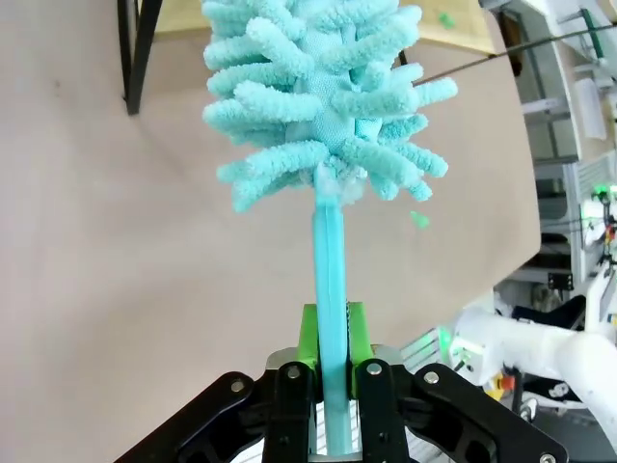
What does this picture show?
A robot gripper with green fingertips holds a fluffy teal duster by its handle above a beige surface, with a white robot arm and other equipment off to the right.
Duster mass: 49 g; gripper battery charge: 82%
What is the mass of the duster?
The duster's mass is 49 g.
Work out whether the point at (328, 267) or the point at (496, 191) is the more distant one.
point at (496, 191)
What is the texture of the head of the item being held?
It is covered in soft, fuzzy strands that stick out like thick fingers.
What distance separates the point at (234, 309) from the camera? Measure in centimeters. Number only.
37.3
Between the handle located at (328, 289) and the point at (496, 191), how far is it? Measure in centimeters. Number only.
63.8
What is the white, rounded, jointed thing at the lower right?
Part of a robot arm
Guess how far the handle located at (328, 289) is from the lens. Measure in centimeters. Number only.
11.4
